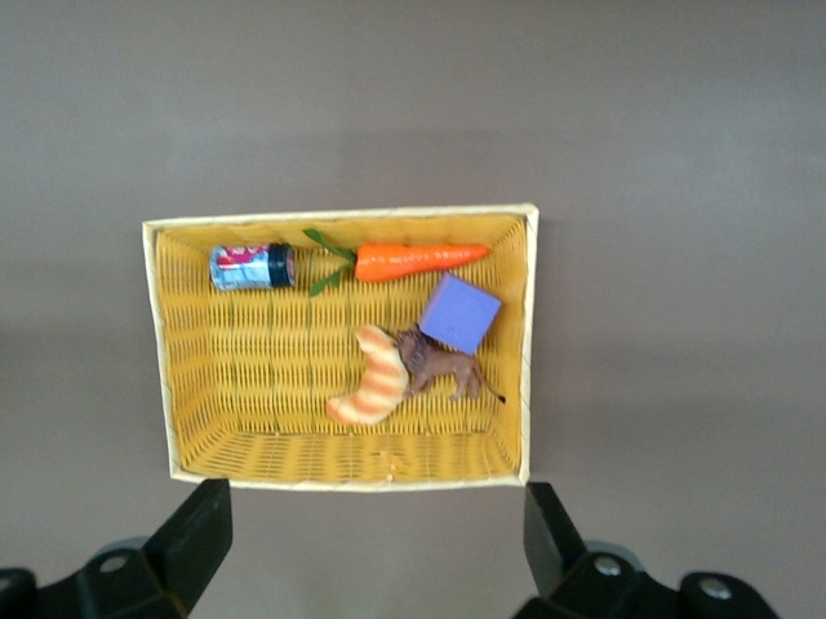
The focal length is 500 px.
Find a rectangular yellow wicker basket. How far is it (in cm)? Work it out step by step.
Position in the image: (168, 388)
Edges: (159, 357), (530, 345)
Apparent size = √((530 − 159)² + (357 − 345)²) = 371 px
Real size ≈ 37.9 cm
Depth = focal length × real size ÷ apparent size = 500 × 37.9 ÷ 371 = 51.1 cm
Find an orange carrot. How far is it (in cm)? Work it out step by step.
Position in the image: (417, 259)
Edges: (355, 262), (475, 262)
Apparent size = 475 − 355 = 120 px
Real size ≈ 13.1 cm
Depth = focal length × real size ÷ apparent size = 500 × 13.1 ÷ 120 = 54.6 cm
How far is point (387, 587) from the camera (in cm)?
62.0
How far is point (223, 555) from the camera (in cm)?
14.5
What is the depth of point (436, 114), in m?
0.525
